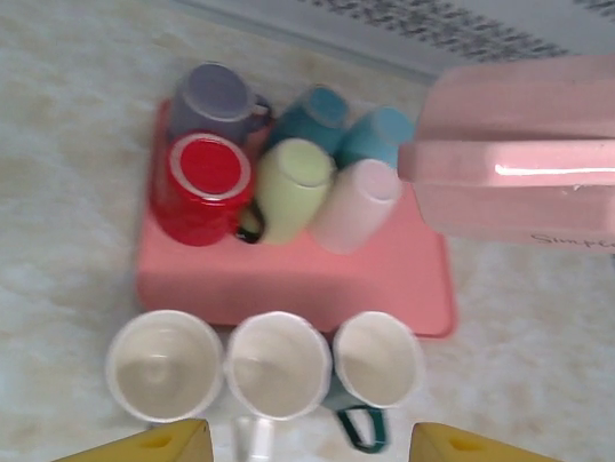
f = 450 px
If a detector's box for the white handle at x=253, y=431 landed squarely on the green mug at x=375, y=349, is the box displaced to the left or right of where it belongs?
right
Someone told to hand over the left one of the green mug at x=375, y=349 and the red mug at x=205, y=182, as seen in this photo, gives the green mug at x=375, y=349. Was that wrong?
yes
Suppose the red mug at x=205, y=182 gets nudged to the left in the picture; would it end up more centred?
no
